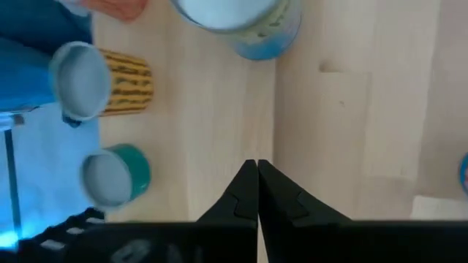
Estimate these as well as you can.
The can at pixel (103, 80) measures 6 centimeters across.
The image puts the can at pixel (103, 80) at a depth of 19 centimeters.
